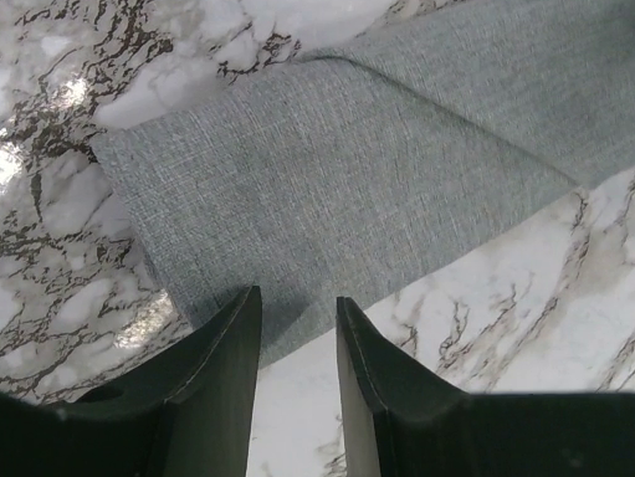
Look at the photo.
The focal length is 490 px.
Check which of the spot at pixel 399,369 and the spot at pixel 25,59 is farther from the camera.
=> Ranking the spot at pixel 399,369 and the spot at pixel 25,59 by depth, the farther comes out as the spot at pixel 25,59.
At what distance from the camera does the spot at pixel 214,18 appear (centimeters)? A rough figure will do.
=> The spot at pixel 214,18 has a depth from the camera of 15 centimeters.
Estimate the camera's range to the spot at pixel 173,333. [centimeters] A rough figure will do.
=> The distance between the lens and the spot at pixel 173,333 is 18 centimeters.
